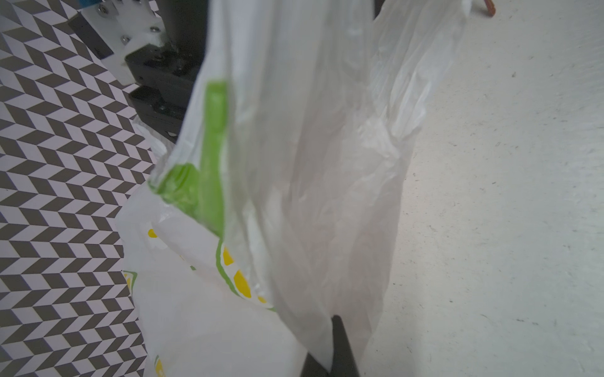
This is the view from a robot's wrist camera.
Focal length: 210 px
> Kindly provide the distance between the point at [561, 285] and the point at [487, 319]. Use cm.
4.8
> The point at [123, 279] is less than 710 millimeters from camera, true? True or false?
true
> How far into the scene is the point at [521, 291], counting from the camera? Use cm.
14.6
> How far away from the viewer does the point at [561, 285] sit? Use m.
0.136
